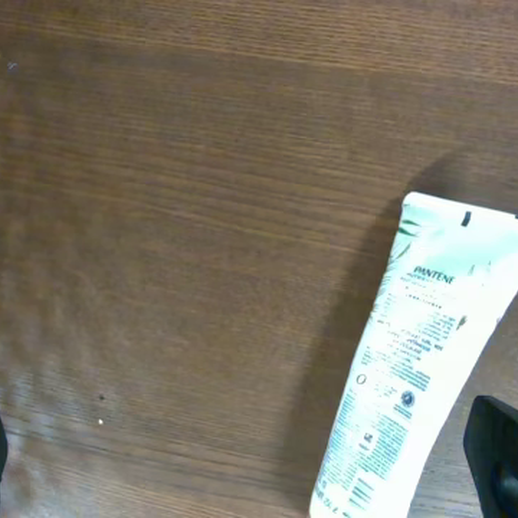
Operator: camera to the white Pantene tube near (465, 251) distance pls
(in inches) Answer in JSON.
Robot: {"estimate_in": 9.1}
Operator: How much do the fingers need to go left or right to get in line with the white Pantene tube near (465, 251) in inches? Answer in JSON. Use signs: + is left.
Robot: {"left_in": -4.5}
